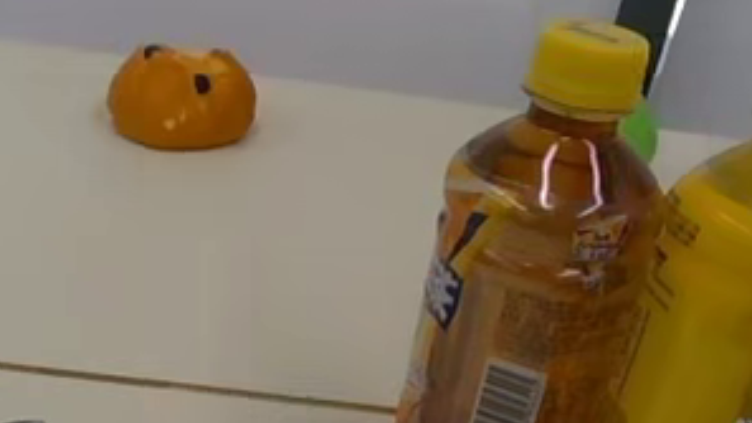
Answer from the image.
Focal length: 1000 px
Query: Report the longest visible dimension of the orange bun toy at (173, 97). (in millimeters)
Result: About 81 mm.
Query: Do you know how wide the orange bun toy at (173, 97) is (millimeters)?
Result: About 56 mm.
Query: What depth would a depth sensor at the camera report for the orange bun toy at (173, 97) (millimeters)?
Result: About 545 mm.
